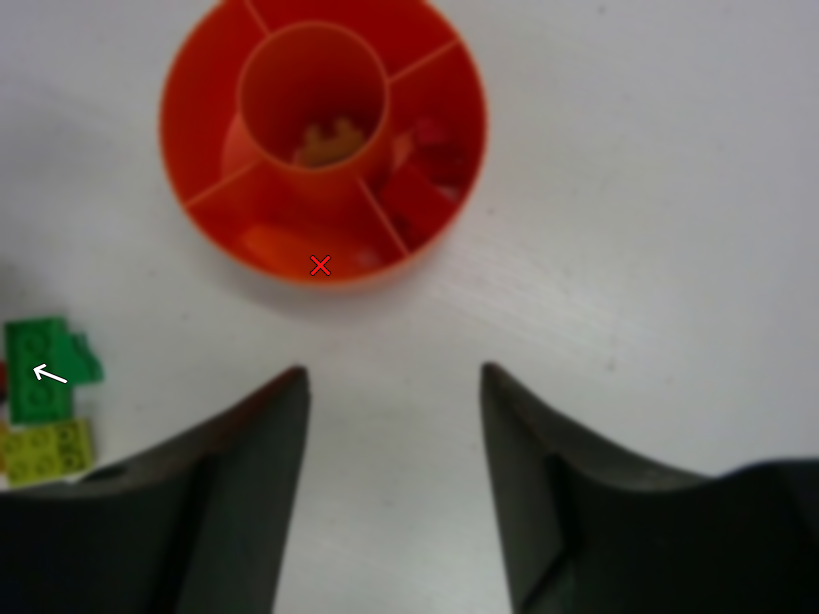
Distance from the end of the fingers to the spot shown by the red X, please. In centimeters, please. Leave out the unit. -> 15.8
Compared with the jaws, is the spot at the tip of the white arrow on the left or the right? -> left
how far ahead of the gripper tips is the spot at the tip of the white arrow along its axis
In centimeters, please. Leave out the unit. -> 8.9
